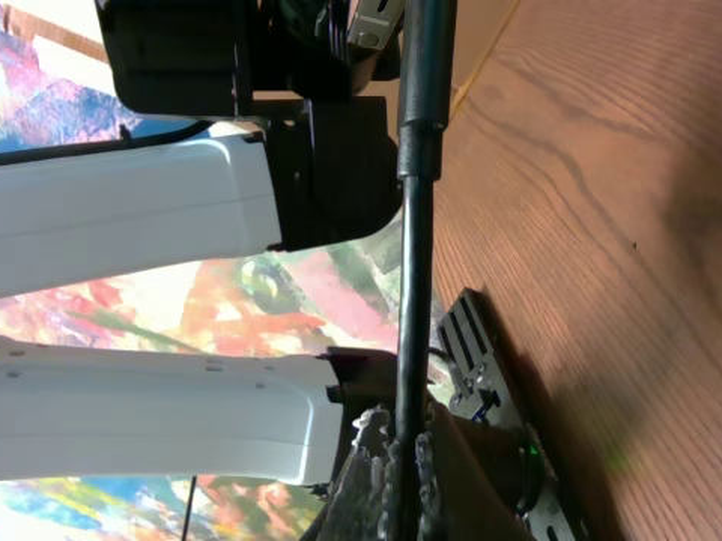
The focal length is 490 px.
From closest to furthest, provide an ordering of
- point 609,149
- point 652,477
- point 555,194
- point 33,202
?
point 33,202 → point 652,477 → point 609,149 → point 555,194

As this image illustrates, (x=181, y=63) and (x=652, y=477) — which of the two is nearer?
(x=181, y=63)

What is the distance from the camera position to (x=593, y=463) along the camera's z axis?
0.983ft

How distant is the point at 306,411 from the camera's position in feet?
0.83

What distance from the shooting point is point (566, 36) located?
1.691ft

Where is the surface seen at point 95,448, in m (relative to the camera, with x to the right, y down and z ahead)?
(-0.120, 0.081, 0.230)

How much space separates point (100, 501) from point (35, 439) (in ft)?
3.69

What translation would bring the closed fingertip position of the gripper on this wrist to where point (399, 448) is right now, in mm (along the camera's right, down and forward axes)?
(0, -6, -16)

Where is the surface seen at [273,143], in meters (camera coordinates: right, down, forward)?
(-0.038, -0.055, 0.214)

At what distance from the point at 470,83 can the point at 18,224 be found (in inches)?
25.93

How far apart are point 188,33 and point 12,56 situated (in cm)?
66.2

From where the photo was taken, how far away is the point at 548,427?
1.134 ft

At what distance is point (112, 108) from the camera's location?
0.73 meters

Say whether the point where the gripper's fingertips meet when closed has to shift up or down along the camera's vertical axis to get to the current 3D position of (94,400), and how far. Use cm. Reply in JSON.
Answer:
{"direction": "down", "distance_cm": 2.4}

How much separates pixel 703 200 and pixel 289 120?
0.840 ft

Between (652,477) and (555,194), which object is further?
(555,194)

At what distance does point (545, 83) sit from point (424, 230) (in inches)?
20.34

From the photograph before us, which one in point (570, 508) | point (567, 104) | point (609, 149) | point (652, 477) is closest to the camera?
point (652, 477)

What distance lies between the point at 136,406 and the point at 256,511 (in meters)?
1.17

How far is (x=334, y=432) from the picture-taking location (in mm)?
255

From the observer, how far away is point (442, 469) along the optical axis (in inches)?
2.72

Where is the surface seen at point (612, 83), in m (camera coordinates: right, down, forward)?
(0.222, -0.165, 0.411)

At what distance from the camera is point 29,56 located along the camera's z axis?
0.69m

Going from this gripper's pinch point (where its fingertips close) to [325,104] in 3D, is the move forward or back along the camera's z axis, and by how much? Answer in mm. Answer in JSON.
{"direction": "forward", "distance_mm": 116}

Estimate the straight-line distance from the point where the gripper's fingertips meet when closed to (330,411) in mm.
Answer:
166

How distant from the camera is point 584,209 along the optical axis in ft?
1.28

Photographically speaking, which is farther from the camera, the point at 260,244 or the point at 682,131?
the point at 682,131
